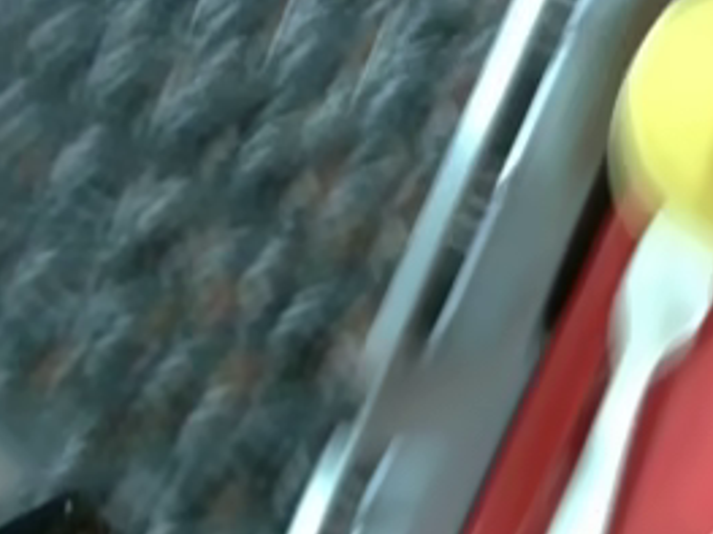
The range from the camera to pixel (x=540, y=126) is 26 centimetres.
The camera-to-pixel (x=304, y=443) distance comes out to 38 centimetres.
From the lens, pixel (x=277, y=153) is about 39 centimetres away.
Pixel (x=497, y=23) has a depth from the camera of 33 centimetres.
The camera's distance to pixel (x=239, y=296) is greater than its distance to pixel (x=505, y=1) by 7 centimetres.
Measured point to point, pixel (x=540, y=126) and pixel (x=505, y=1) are 9 centimetres apart.
